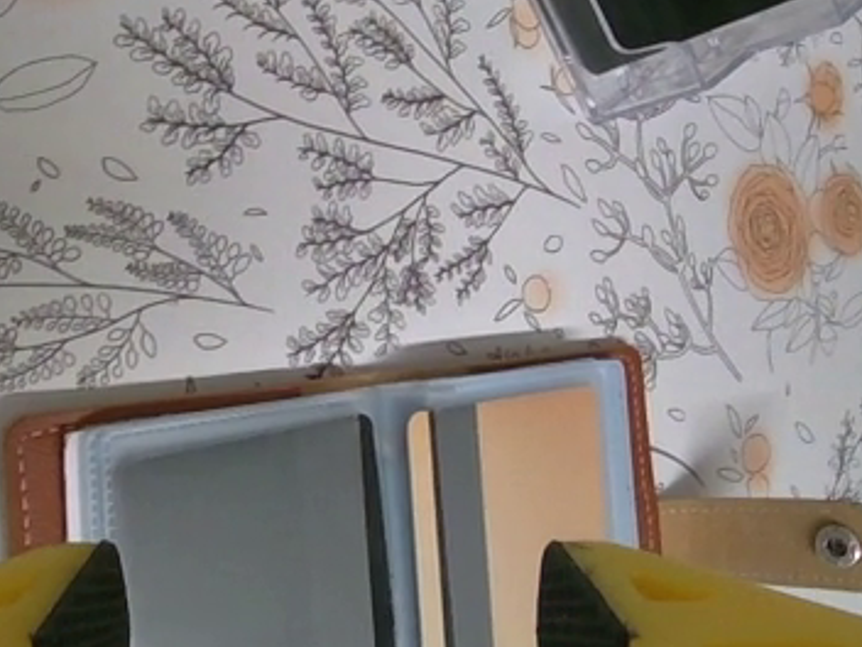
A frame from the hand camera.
If the orange card at (566,506) tows the grey card at (246,589) behind it, which way is the pair heading in the image, right or left? right
Suppose the grey card at (246,589) gets bumped leftward in the photo. Does that move it toward the centre? no
